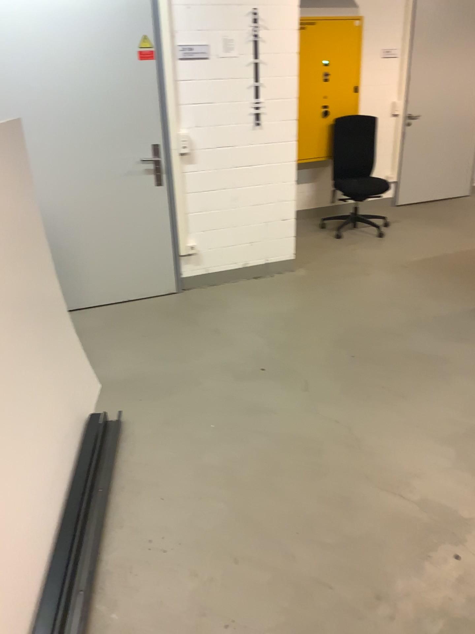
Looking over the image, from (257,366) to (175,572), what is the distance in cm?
138

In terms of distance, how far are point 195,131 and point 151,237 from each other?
82cm

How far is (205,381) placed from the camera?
2879mm

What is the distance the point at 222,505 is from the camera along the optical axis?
6.70 feet

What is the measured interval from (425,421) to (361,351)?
0.70 metres

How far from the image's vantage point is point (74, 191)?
3525 mm

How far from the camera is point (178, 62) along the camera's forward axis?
3.46m

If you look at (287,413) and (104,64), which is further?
(104,64)

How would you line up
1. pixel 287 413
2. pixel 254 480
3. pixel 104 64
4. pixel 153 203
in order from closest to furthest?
pixel 254 480 < pixel 287 413 < pixel 104 64 < pixel 153 203

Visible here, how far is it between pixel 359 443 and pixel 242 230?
2203 mm

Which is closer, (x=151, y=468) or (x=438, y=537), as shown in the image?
(x=438, y=537)

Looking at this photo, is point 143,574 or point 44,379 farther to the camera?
point 44,379

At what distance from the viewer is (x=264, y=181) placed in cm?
402

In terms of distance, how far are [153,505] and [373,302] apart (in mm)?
2309

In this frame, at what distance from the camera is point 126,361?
3.09 m

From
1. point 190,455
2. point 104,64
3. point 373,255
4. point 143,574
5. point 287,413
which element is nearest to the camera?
point 143,574

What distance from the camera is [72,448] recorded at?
2244mm

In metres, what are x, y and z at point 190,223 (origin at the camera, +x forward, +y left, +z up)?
(3.93, 0.34, 0.65)

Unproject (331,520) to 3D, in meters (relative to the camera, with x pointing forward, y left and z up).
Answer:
(1.95, -0.35, -0.78)

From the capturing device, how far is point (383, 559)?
1784mm

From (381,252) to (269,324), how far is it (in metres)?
1.82

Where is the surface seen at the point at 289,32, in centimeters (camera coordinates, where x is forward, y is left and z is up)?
(366, -37, 194)

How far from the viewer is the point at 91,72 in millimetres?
3291
